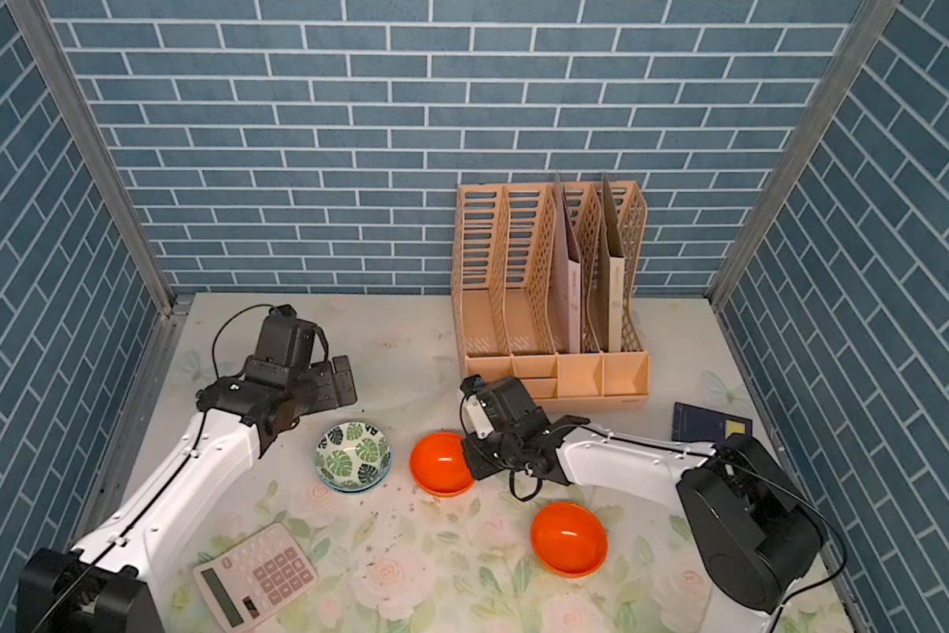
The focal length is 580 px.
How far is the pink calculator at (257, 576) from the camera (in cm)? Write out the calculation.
Edges: (239, 542), (275, 609)
True size: about 11.2 cm
Apparent size = sqrt((275 - 239)^2 + (609 - 542)^2) = 76 px
Depth = focal length * true size / apparent size = 580 * 11.2 / 76 = 85.5 cm
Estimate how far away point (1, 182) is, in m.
0.788
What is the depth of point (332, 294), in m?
1.264
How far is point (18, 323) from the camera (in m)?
0.808
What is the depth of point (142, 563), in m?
0.434
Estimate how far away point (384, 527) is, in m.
0.922
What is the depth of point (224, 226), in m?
1.125
